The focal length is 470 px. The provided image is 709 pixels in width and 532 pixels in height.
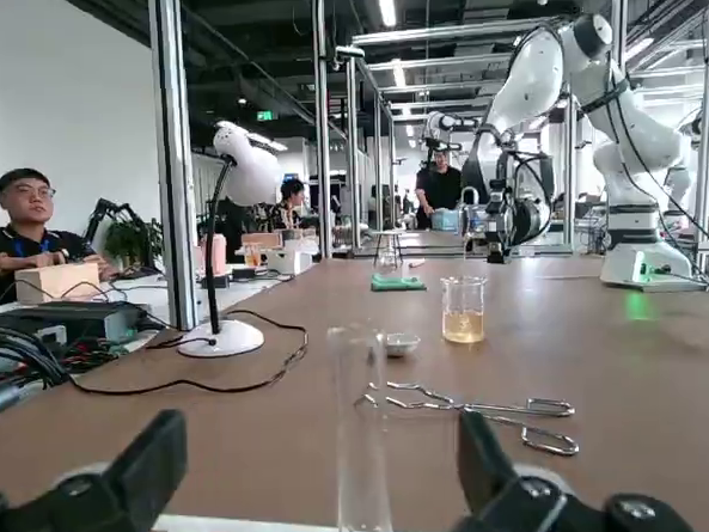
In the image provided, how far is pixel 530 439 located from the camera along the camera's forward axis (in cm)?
42.8

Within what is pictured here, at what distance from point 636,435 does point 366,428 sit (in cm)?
25.2

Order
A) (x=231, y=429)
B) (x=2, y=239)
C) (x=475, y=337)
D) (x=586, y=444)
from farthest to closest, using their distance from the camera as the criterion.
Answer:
(x=2, y=239) > (x=475, y=337) > (x=231, y=429) > (x=586, y=444)

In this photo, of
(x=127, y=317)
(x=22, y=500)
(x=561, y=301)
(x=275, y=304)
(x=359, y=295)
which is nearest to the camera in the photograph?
(x=22, y=500)

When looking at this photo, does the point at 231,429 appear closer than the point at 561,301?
Yes

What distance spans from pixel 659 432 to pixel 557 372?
16.8 centimetres

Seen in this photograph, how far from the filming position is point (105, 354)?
0.724m

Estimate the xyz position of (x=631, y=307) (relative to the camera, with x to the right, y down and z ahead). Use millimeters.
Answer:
(572, 87, 955)

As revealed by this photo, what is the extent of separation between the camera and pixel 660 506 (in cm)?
8.9

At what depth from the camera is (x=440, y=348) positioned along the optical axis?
0.725m

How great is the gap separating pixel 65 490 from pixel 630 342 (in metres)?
0.800

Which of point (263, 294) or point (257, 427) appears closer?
point (257, 427)

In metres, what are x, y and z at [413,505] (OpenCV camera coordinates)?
(0.043, 0.176, 0.339)

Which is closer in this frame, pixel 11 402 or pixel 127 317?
pixel 11 402

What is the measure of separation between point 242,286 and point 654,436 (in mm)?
1217

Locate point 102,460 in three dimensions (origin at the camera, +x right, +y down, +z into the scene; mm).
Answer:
(-228, 176, 413)

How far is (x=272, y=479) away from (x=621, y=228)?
1.149 m

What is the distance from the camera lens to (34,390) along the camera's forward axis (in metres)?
0.597

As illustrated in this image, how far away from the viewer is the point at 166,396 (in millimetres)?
562

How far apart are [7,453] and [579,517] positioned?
20.37 inches

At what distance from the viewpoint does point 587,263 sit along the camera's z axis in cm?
166.0

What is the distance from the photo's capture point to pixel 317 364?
670 mm

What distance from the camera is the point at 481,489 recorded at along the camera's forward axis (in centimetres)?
11.2
